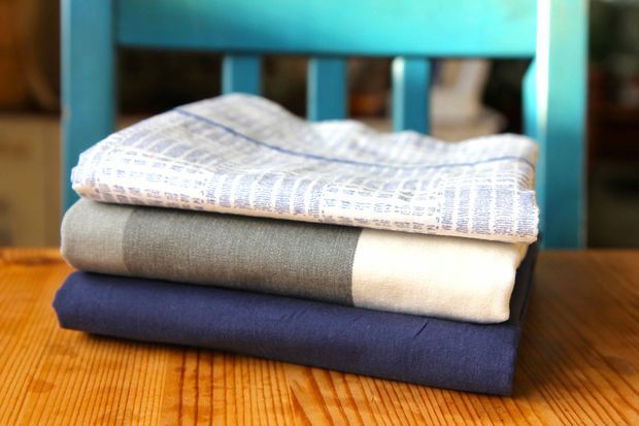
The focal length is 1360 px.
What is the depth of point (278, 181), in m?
0.683
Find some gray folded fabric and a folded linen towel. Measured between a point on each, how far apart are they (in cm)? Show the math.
Gray folded fabric: at (297, 261), depth ≈ 68.3 cm
Folded linen towel: at (301, 328), depth ≈ 68.9 cm
Offset across the image ≈ 3.4 cm
Depth offset = 68.9 - 68.3 = 0.6 cm
Straight-line distance = √(offset across the image² + depth offset²) = √(3.4² + 0.6²) = 3.5 cm
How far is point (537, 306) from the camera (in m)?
0.827
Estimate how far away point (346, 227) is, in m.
0.682
